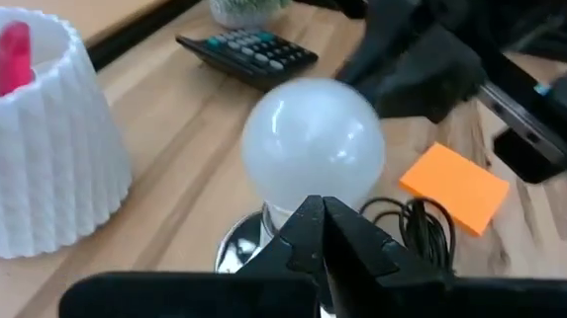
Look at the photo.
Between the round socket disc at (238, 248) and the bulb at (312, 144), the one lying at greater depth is the round socket disc.
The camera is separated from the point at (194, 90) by thirty-six centimetres.
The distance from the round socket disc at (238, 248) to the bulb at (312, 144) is fourteen centimetres.
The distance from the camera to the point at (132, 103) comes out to thirty-four centimetres.
